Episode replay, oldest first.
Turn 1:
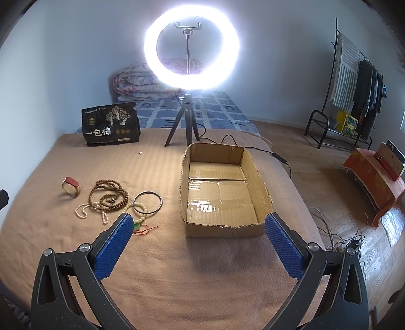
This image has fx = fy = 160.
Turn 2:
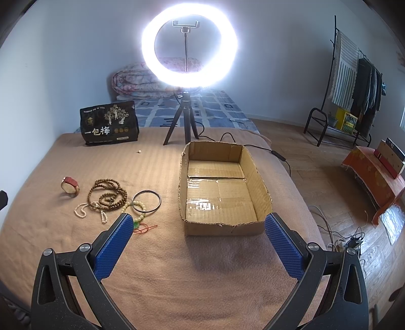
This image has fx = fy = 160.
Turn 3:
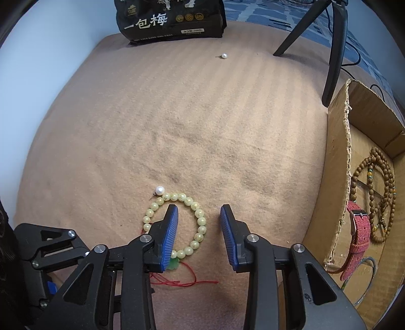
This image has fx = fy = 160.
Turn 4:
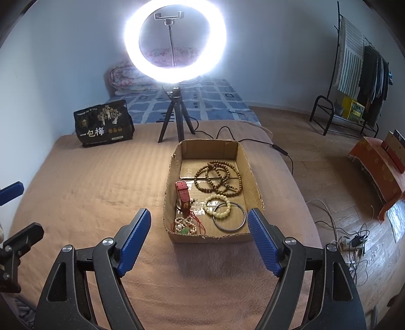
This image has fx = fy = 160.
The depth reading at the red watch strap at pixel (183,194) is 28.8 cm.
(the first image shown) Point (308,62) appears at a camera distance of 120.9 cm.
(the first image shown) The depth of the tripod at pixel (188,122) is 45.5 cm.
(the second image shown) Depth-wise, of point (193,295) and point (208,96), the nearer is point (193,295).
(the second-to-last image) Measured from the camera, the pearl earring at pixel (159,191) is 14.0 cm away.
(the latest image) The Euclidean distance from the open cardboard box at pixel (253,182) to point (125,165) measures 35.6 cm.
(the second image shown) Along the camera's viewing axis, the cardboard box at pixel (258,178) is 33.6 cm out.
